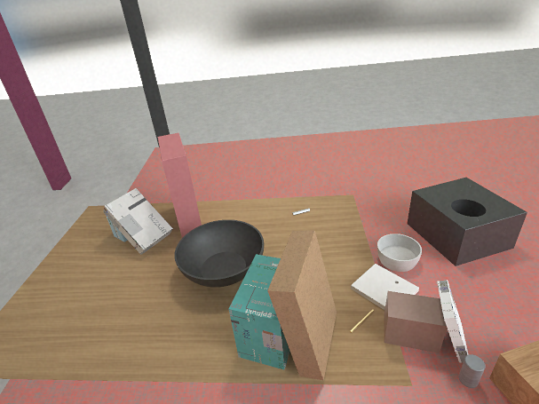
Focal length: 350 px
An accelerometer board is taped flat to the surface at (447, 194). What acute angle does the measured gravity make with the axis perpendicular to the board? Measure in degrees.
0
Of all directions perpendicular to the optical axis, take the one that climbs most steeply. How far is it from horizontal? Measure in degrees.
57
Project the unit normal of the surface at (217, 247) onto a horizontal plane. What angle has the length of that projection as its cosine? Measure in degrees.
50
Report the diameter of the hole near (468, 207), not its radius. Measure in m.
0.051
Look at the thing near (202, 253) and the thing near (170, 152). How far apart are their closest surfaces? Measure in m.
0.043
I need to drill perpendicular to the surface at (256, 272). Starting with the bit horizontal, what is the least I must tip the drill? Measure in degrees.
90
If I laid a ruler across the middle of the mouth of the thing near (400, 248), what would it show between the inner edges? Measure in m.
0.065
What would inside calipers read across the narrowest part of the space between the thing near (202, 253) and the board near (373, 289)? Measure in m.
0.148
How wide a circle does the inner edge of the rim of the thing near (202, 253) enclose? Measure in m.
0.147
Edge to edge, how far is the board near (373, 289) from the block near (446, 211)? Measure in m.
0.091
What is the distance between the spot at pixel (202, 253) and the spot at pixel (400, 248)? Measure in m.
0.355
